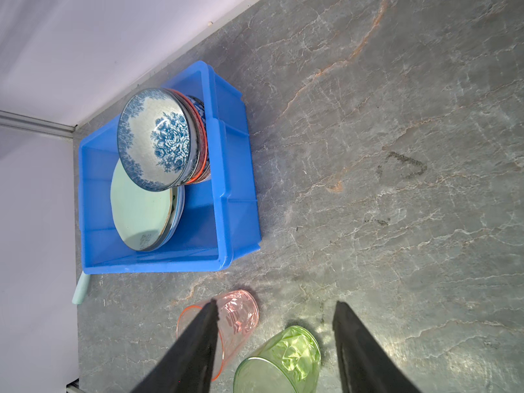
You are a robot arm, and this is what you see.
Operator: Does the right half of the photo contain more or less of the blue-and-white bowl at (x=157, y=142) than the left half?
Robot: Less.
Operator: If you faced the camera, which of your ears, left or right, would be nearer to the blue-and-white bowl at (x=157, y=142)?
Robot: Right.
